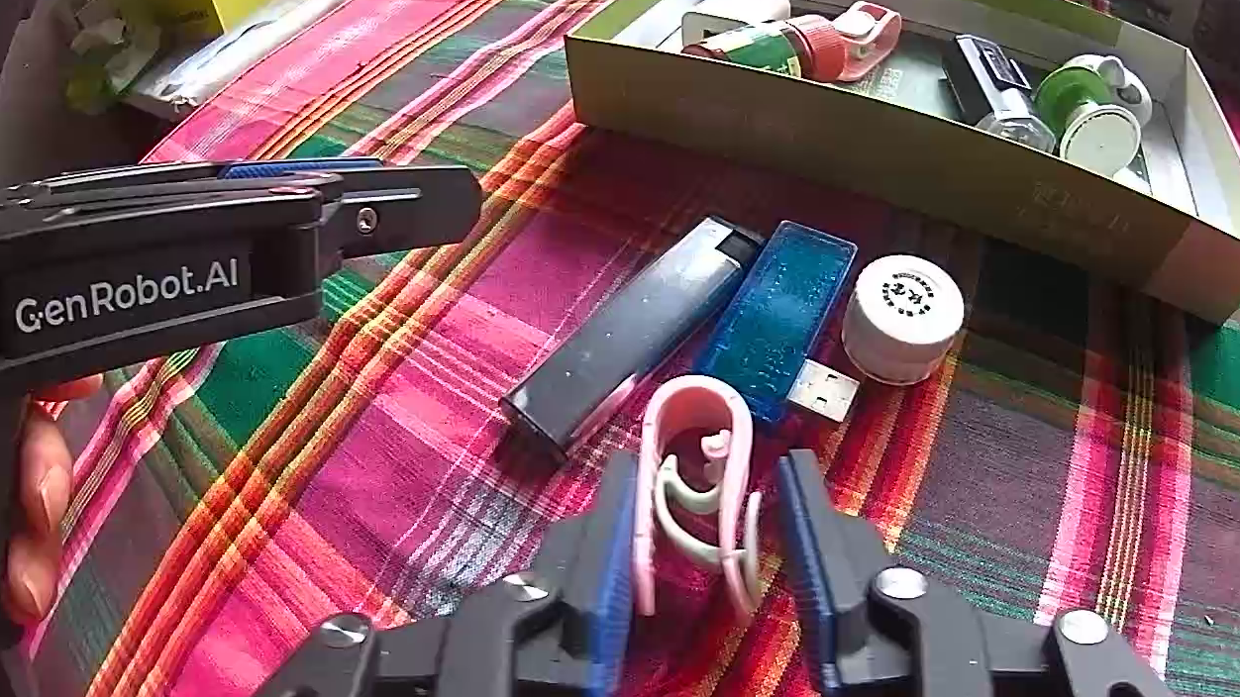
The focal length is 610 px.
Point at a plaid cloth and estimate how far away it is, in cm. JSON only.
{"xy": [1153, 544], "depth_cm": 11.2}
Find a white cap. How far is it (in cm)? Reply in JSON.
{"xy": [903, 316], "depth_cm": 13.3}
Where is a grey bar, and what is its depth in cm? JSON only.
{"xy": [630, 335], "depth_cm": 14.3}
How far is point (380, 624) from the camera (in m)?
0.107
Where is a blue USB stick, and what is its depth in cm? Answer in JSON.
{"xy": [777, 327], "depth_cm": 14.0}
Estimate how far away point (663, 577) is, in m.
0.116
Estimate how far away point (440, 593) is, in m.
0.112
